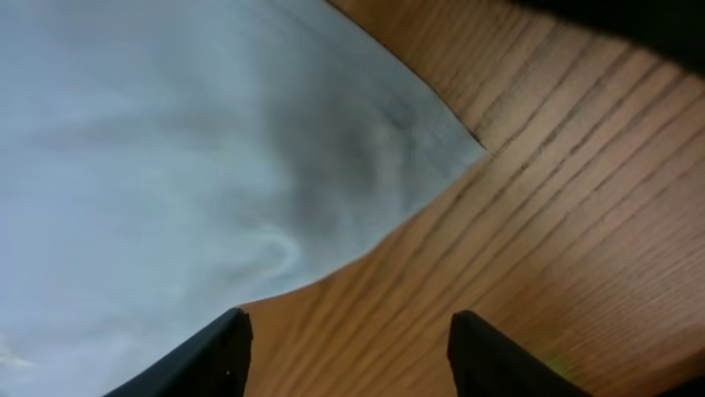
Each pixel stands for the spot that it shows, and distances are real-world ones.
A straight line from the point at <237, 300> to the point at <550, 280> would be 6 inches long.
In camera coordinates, the point at <204, 267> has a depth of 7 inches.
The distance separating the point at <339, 376> and the point at <99, 193> is roughly 6 inches.
Looking through the camera, the point at <339, 376> is about 8 inches away.
